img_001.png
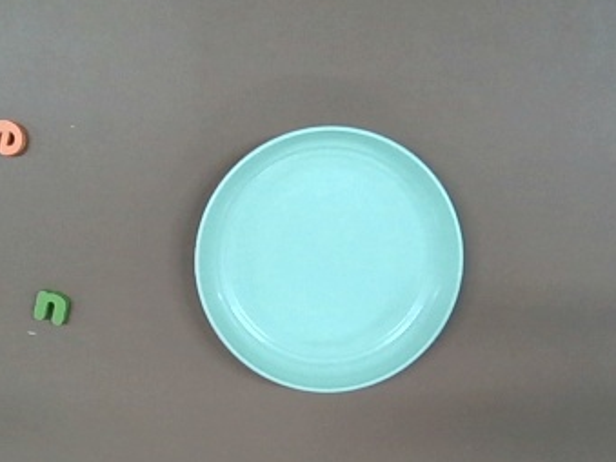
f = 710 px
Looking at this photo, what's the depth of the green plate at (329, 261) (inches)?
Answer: approx. 21.3 inches
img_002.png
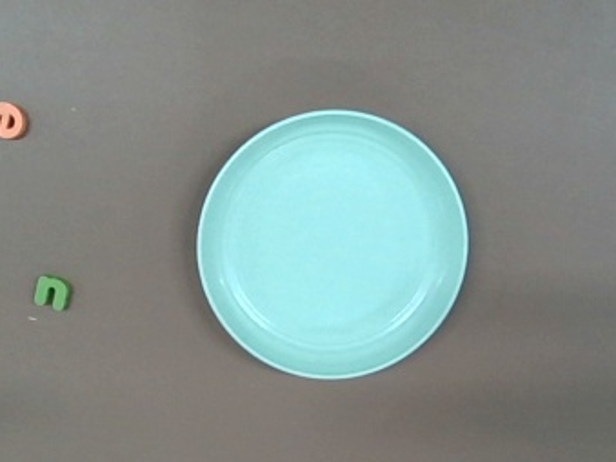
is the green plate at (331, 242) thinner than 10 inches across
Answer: yes
